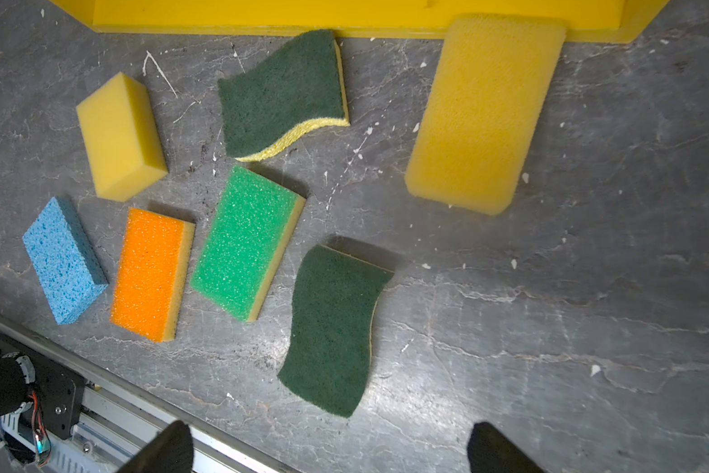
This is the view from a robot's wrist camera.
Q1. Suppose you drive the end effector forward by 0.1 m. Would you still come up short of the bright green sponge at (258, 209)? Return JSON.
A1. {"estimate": true}

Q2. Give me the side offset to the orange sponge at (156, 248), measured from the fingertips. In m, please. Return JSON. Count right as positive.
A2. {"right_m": -0.17}

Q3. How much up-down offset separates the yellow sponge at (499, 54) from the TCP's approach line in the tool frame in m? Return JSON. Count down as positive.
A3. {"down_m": -0.11}

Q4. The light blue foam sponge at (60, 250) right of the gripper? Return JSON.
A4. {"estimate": false}

